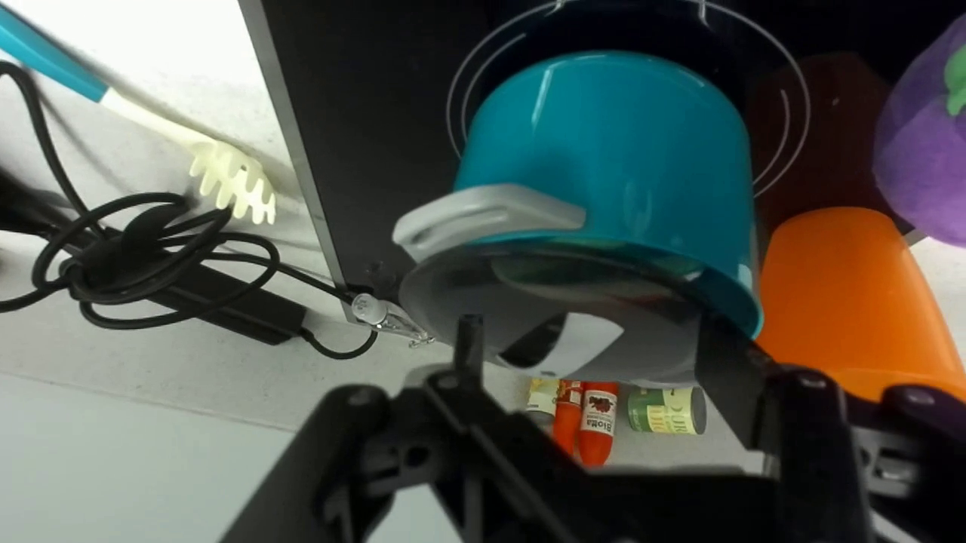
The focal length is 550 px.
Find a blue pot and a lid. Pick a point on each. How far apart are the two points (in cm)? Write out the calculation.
Blue pot: at (605, 130), depth: about 16.1 cm
Lid: at (582, 308), depth: about 16.7 cm
Offset in the image plane: about 5.2 cm
Depth offset = 16.7 - 16.1 = 0.6 cm
Distance = sqrt(offset in the image plane^2 + depth offset^2) = sqrt(5.2^2 + 0.6^2) = 5.2 cm
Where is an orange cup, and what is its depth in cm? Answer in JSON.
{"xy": [853, 317], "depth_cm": 20.5}
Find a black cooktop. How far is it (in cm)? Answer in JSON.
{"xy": [360, 57], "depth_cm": 21.3}
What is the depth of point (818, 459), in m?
0.089
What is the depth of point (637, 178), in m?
0.153
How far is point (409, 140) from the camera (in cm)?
25.3
